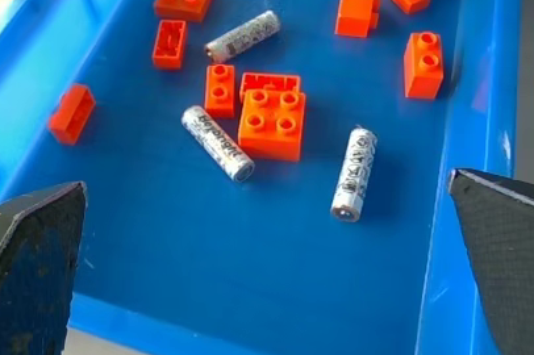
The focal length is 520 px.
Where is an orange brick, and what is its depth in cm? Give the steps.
Location: (422, 58)
Edge pixels: (424, 32), (424, 97)
Apparent size = 97 − 32 = 65 px
True size ≈ 3.4 cm
Distance from the camera = focal length × true size / apparent size = 520 × 3.4 / 65 = 27.2 cm
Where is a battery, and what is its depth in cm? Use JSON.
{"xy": [200, 124], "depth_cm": 26.2}
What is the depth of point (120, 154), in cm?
27.0
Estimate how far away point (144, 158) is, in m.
0.268
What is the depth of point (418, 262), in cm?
22.6
